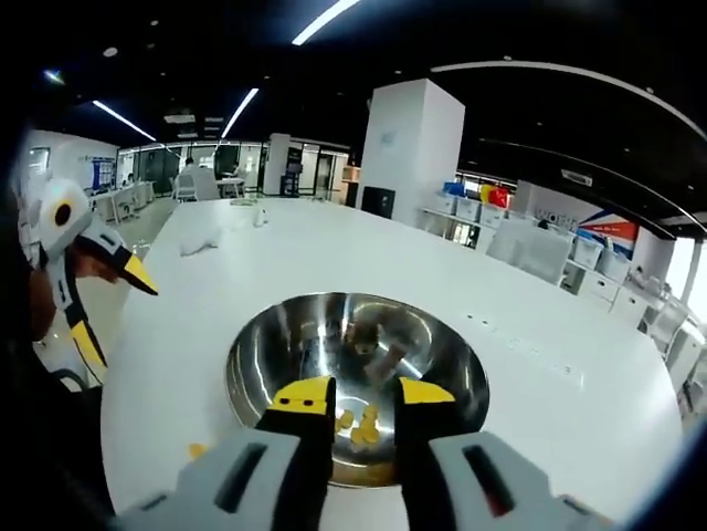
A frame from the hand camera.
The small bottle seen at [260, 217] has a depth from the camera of 0.864 meters.
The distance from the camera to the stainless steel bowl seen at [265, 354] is 0.173 meters.
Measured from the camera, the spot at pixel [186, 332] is 0.248 meters away.
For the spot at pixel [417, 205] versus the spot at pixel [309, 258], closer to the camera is the spot at pixel [309, 258].
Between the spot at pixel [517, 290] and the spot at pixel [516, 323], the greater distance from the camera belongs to the spot at pixel [517, 290].
